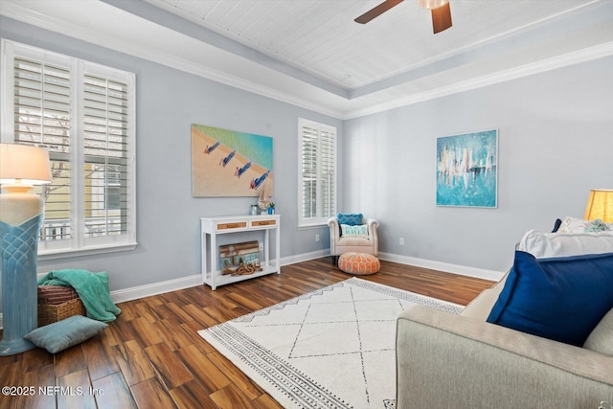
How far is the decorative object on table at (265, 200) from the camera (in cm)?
410.9
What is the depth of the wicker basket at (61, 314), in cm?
230.5
